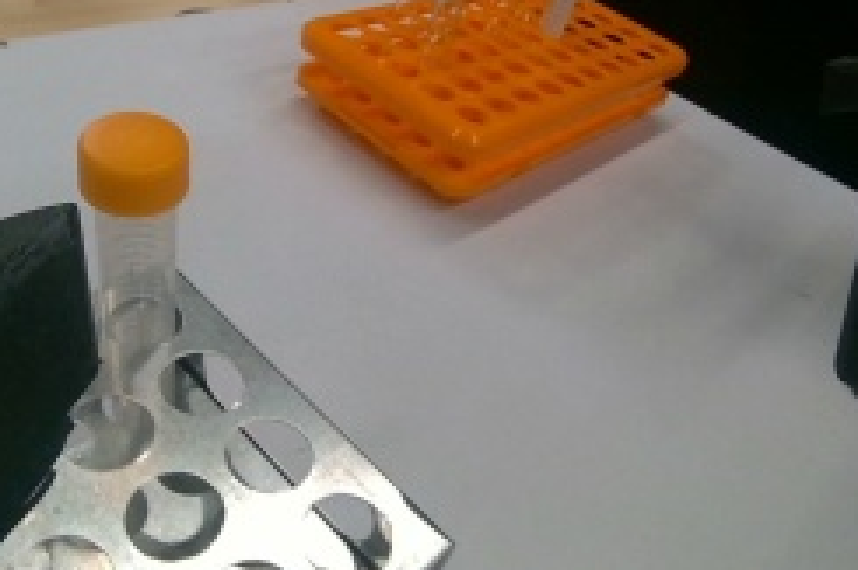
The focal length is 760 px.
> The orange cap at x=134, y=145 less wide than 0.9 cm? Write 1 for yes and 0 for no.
0
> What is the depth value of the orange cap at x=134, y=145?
Depth: 15 cm.
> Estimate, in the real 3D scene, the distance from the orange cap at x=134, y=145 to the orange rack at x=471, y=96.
roughly 25 cm
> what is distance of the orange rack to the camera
38 cm.
